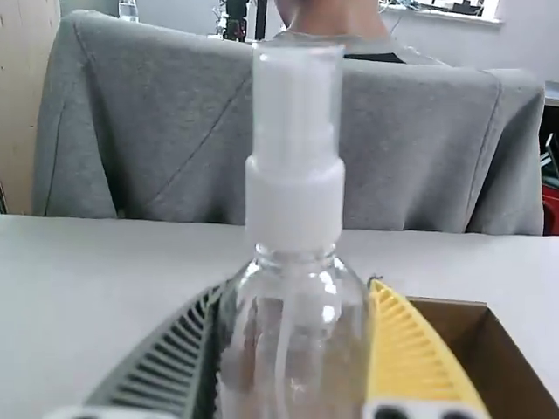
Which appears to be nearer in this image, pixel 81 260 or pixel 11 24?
pixel 81 260

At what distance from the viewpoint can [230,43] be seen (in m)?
0.33

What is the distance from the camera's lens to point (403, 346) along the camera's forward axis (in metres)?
0.09

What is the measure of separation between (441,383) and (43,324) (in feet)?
0.91

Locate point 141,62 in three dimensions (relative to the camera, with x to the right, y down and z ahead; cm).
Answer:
(-11.9, -12.6, 33.9)

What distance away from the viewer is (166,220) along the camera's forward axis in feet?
1.36

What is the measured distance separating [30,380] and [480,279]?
363 millimetres

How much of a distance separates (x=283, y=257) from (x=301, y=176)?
2.1 cm

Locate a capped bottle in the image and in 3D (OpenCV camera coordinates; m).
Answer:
[292, 323], at (0.003, 0.027, 0.095)

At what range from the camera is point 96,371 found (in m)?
0.24

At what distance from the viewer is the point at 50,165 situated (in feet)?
1.24

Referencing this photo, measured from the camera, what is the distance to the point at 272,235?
3.54 inches

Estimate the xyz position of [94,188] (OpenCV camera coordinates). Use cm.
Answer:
(-18.5, -2.1, 39.3)

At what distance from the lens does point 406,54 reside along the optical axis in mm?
435

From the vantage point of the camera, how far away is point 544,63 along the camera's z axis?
1.81 meters

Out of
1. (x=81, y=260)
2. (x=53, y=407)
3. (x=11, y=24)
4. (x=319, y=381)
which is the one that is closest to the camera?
(x=319, y=381)

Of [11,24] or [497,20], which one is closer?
[11,24]

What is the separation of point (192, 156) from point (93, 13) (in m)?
0.14
